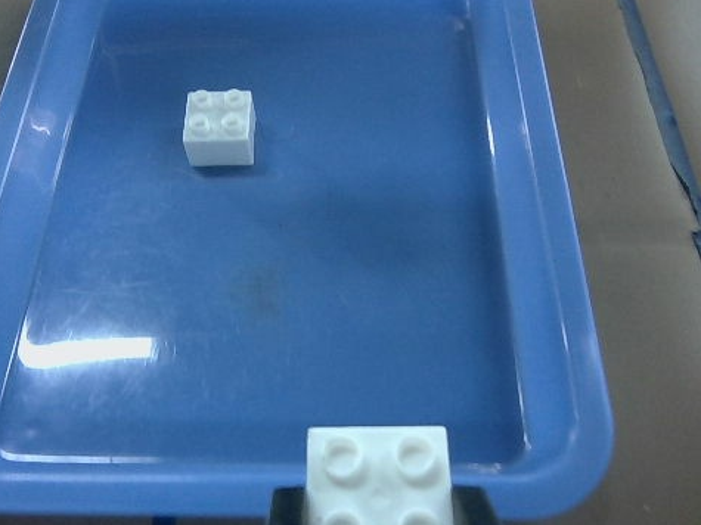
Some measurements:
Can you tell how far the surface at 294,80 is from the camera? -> ~0.371 metres
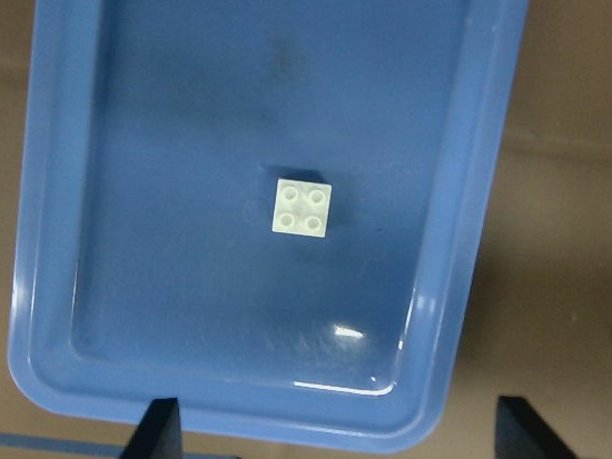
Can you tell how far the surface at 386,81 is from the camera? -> ~0.346 metres
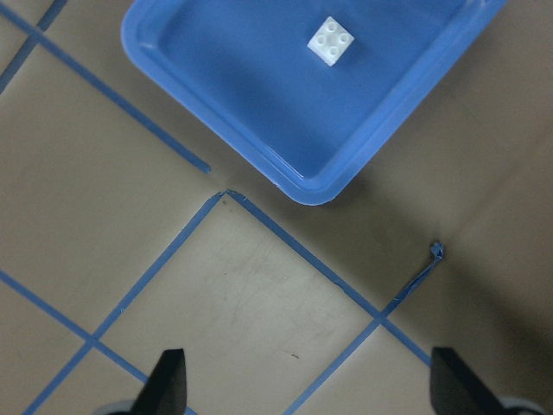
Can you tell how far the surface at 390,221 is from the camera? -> ~0.462 metres
